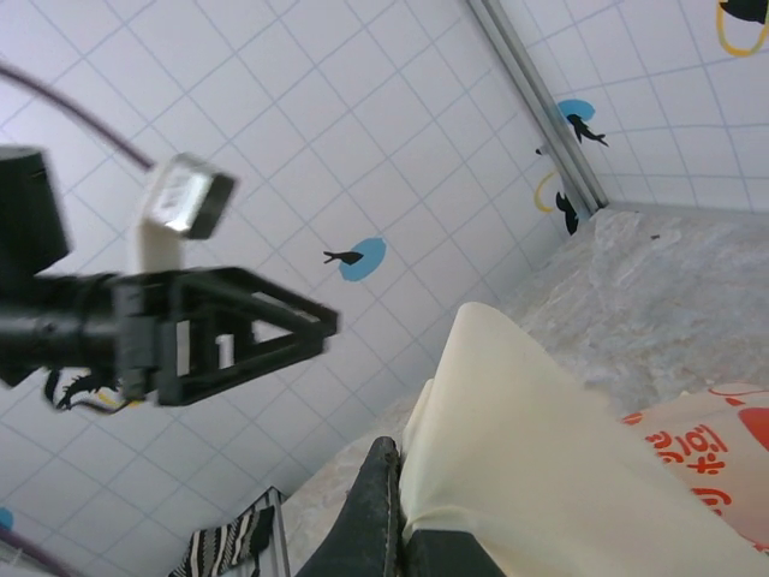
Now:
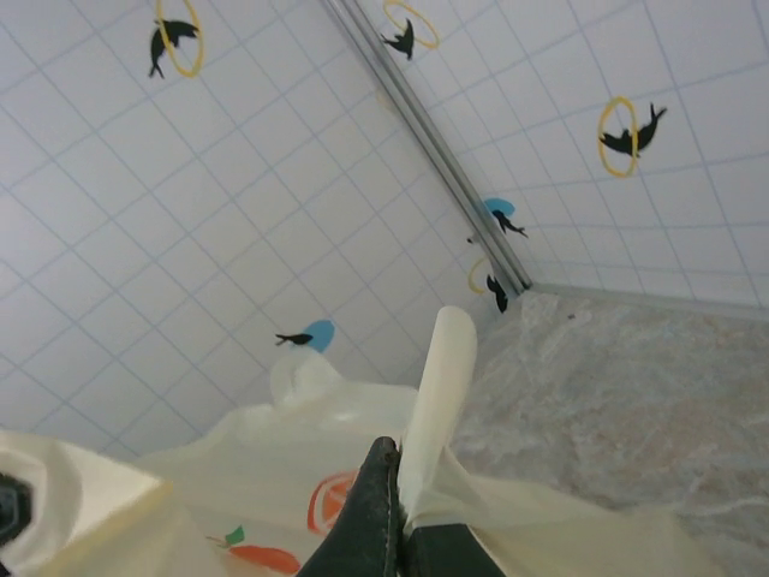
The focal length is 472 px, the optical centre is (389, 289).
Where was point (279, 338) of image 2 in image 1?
[327, 256]
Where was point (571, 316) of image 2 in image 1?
[655, 236]
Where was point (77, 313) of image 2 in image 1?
[122, 224]
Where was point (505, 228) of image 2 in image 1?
[581, 137]
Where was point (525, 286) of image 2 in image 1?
[600, 205]
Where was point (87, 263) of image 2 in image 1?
[127, 173]
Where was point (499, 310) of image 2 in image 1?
[568, 232]
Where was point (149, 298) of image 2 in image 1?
hidden
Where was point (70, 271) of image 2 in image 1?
[111, 180]
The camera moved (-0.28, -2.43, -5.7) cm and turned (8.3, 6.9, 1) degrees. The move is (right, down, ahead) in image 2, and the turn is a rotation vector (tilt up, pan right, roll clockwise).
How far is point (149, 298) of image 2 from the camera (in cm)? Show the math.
In image 1: hidden, so can't triangulate
Depth ≈ 67.2 cm
